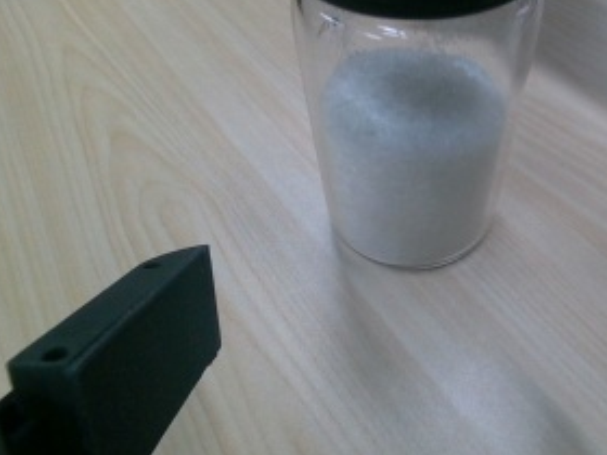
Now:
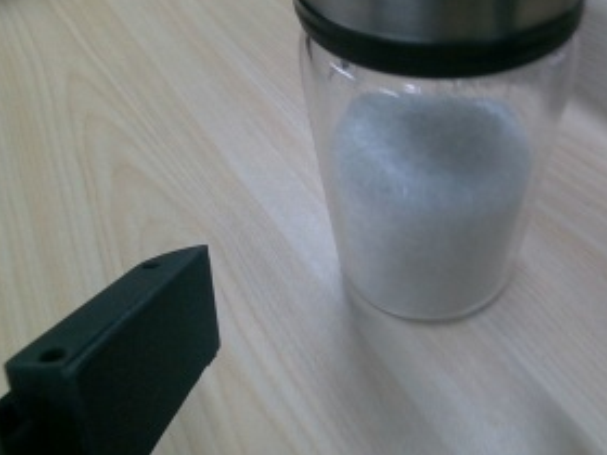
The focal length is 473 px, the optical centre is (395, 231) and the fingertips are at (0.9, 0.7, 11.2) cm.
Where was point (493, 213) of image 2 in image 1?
[470, 153]
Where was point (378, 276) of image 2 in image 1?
[364, 221]
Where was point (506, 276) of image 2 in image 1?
[484, 227]
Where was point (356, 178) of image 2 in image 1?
[344, 124]
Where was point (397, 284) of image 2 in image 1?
[383, 230]
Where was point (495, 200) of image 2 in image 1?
[472, 142]
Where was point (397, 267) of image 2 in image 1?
[383, 211]
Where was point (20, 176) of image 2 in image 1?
[20, 143]
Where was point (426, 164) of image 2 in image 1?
[408, 111]
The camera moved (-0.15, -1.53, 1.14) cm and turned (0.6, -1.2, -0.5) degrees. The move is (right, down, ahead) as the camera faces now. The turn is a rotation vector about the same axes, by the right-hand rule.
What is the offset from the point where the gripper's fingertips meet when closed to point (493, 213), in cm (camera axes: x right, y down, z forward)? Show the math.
Same point in image 1: (470, 153)
Lens distortion: small
With the camera's turn undone = (470, 153) rotated by (-0.6, 1.2, 0.5) degrees = (481, 159)
Parallax in y = 159 - 213 = -54 px
Pixels from centre = 159 - 231 = -72 px
Depth = (focal length * move down - pixels from centre * move ahead) / parallax = (473 * (-1.53) - (-72) * 1.14) / (-54) = (-723.69 - (-82.08)) / (-54) = -641.61 / (-54) = 11.9 cm
Right of the camera = (x - centre x) * depth / focal length = (493 - 395) * 11.9 / 473 = 2.5 cm
Down from the camera = (y - centre y) * depth / focal length = (213 - 231) * 11.9 / 473 = -0.5 cm
Offset = (right, down, depth) - fingertips = (2.5, -0.5, 11.9) - (0.9, 0.7, 11.2) = (1.6, -1.2, 0.7) cm
Between the fingers? maybe
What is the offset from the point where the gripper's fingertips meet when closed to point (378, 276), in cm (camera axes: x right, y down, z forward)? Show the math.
Same point in image 1: (364, 221)
Lens distortion: small
With the camera's turn undone = (364, 221) rotated by (-0.6, 1.2, 0.5) degrees = (374, 226)
Parallax in y = 226 - 276 = -50 px
Pixels from centre = 226 - 231 = -5 px
Depth = (focal length * move down - pixels from centre * move ahead) / parallax = (473 * (-1.53) - (-5) * 1.14) / (-50) = (-723.69 - (-5.7)) / (-50) = -717.99 / (-50) = 14.4 cm
Right of the camera = (x - centre x) * depth / focal length = (378 - 395) * 14.4 / 473 = -0.5 cm
Down from the camera = (y - centre y) * depth / focal length = (276 - 231) * 14.4 / 473 = 1.4 cm
Offset = (right, down, depth) - fingertips = (-0.5, 1.4, 14.4) - (0.9, 0.7, 11.2) = (-1.4, 0.7, 3.2) cm
Between the fingers? no
